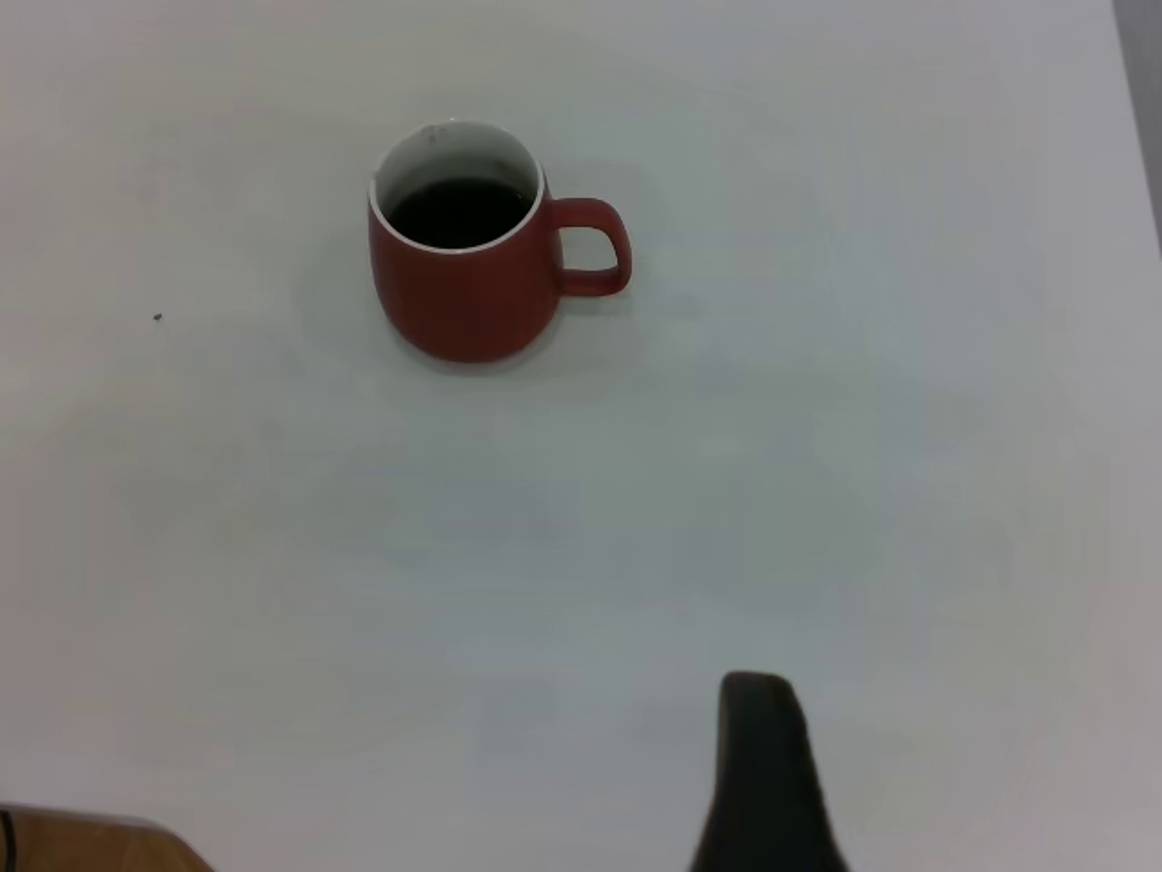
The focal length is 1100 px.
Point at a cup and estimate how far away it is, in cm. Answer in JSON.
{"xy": [469, 264], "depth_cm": 48.4}
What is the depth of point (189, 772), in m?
0.456
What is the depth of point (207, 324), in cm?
56.5
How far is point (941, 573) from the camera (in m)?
0.510
